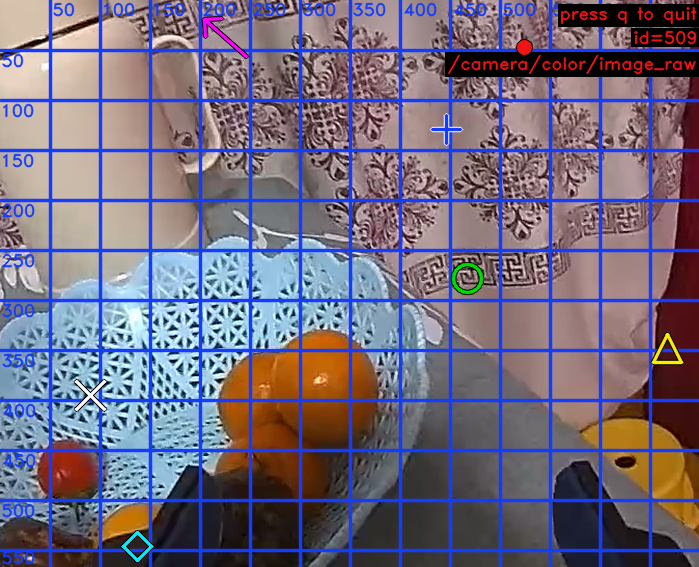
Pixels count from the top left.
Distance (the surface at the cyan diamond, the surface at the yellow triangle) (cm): 112.6
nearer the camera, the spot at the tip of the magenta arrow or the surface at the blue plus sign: spot at the tip of the magenta arrow
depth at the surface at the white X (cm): 28.7
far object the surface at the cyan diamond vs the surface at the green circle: surface at the green circle
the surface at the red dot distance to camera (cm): 68.5
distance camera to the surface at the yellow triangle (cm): 103.7
